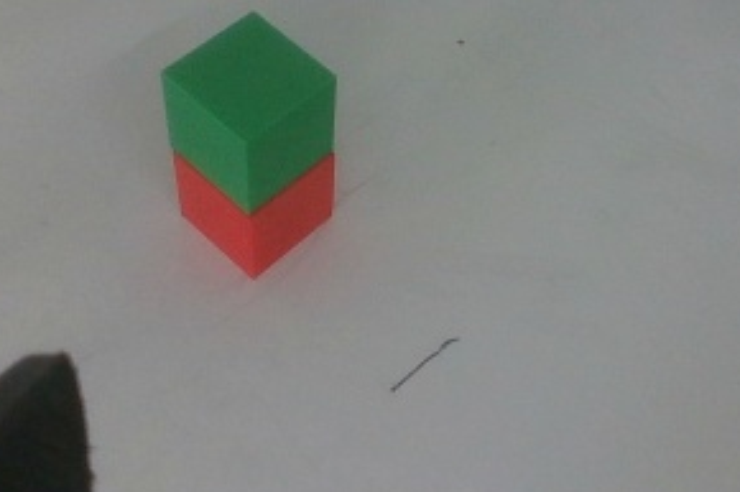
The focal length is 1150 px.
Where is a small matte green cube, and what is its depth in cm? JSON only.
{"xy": [248, 93], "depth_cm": 45.7}
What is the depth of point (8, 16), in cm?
62.7
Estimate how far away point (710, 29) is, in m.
0.632
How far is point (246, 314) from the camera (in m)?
0.518
